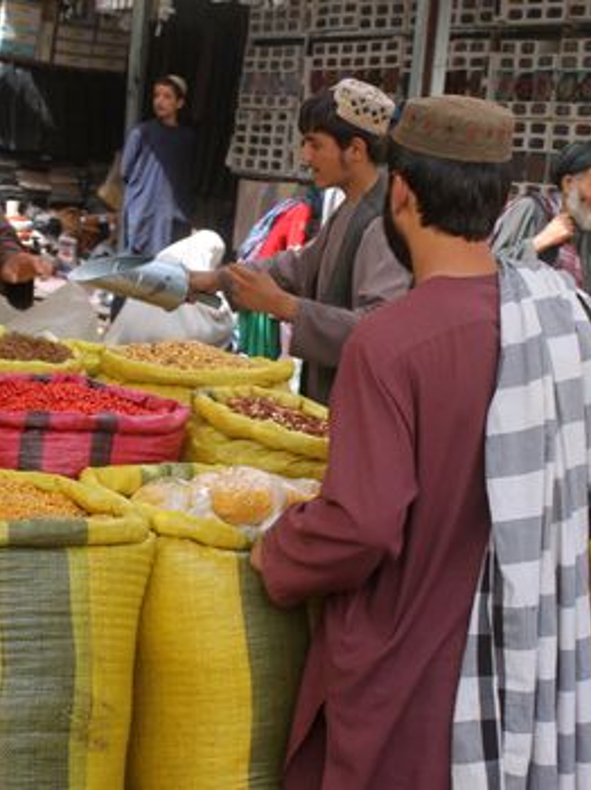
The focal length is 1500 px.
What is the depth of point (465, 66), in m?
8.297
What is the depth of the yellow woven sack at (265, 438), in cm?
307.8
